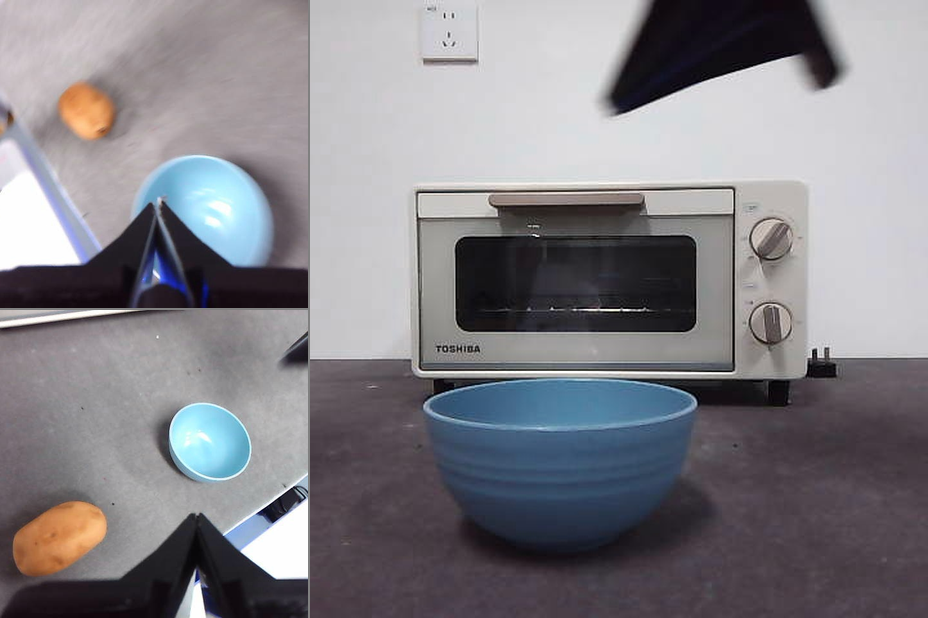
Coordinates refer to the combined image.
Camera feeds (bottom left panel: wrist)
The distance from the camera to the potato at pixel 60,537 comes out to 11.6 inches.
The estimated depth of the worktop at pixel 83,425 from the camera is 15.9 inches.
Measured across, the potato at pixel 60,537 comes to 2.4 inches.
